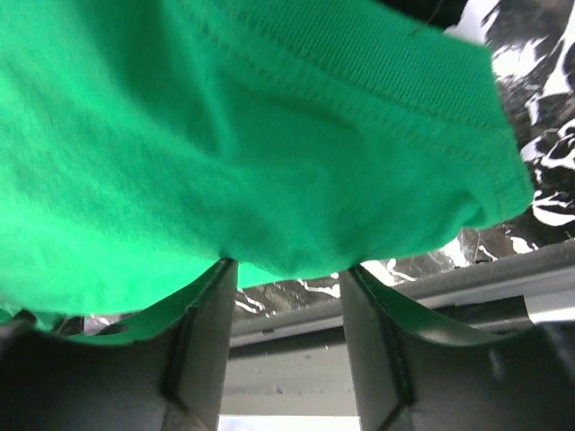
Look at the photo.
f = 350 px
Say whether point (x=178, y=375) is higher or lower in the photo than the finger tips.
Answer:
lower
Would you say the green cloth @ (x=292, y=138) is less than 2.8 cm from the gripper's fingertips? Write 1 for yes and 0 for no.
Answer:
0
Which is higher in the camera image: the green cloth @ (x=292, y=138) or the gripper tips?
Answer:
the green cloth @ (x=292, y=138)
